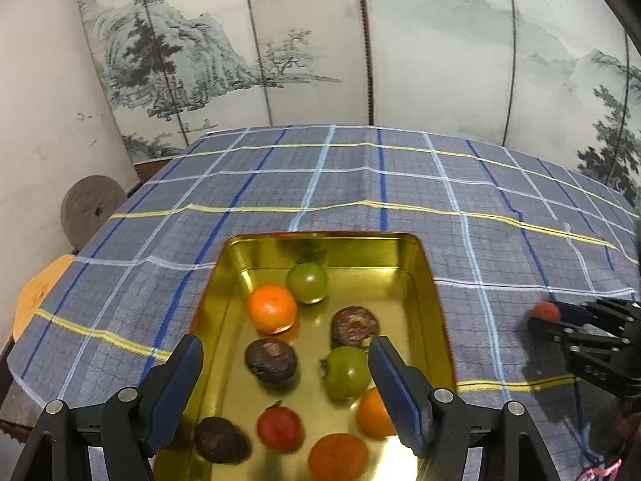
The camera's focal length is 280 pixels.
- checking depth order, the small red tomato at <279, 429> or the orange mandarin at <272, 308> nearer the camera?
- The small red tomato.
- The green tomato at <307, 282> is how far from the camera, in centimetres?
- 22.8 centimetres.
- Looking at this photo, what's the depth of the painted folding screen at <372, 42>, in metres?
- 0.606 metres.
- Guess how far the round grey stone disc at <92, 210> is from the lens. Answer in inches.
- 49.8 inches.
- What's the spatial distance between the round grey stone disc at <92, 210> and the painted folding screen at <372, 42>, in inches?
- 61.1 inches.
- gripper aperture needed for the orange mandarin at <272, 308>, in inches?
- 1.5 inches.
